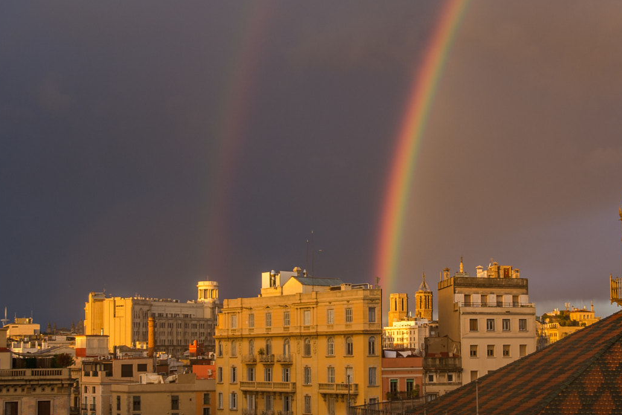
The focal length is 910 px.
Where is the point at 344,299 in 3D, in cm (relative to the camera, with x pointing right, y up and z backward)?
(291, -791, -7737)

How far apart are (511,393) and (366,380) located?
45.5m

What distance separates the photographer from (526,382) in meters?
31.1

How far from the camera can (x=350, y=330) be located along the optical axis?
76.1m

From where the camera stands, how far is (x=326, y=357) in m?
78.6

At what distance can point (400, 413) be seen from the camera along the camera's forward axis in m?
32.6

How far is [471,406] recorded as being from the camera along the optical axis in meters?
30.8

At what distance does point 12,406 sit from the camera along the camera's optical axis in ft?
205

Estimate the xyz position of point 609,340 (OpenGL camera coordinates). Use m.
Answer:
(10.37, -4.61, -30.97)

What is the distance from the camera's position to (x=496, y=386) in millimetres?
32167

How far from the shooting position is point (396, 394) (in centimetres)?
7725

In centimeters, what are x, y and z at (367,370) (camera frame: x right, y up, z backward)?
(470, -1361, -7515)

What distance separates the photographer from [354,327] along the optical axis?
76.0 m
